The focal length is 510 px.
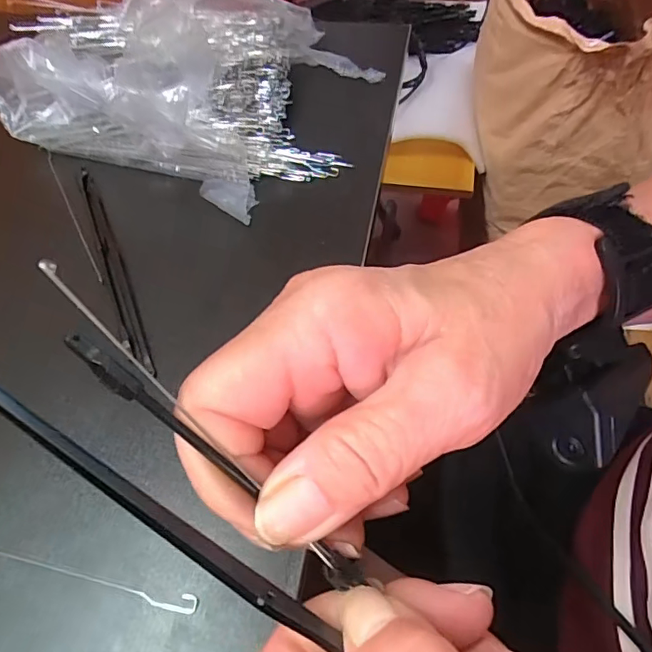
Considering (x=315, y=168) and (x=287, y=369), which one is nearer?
(x=287, y=369)

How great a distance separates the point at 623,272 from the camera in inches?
6.90

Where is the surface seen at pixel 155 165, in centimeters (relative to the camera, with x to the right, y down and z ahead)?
(-12.1, -11.5, 36.7)

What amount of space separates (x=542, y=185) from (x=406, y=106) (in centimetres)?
24.5

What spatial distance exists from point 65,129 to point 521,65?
55.3 centimetres

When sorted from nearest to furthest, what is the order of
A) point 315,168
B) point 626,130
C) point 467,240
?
1. point 315,168
2. point 626,130
3. point 467,240

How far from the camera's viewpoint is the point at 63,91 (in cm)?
34.5

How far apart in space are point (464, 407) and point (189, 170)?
0.970 feet

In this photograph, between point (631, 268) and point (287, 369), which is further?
point (631, 268)

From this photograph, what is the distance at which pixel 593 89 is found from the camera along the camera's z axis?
0.59m

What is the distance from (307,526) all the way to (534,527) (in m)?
0.20

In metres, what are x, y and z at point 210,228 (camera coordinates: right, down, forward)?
(-0.083, -0.070, 0.370)

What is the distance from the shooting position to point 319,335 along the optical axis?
0.13 meters

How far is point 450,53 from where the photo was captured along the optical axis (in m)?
0.93

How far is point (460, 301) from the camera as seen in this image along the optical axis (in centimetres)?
14.1

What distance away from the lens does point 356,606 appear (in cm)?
12.9

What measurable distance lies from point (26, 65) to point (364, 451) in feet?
1.17

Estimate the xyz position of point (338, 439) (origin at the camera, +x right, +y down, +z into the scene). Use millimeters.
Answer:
(3, 28, 127)

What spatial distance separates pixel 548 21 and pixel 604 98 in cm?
11.2

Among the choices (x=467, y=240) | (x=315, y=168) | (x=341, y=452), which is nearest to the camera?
(x=341, y=452)

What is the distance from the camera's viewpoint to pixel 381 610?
0.411 feet

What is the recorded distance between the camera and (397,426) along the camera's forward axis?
125 millimetres
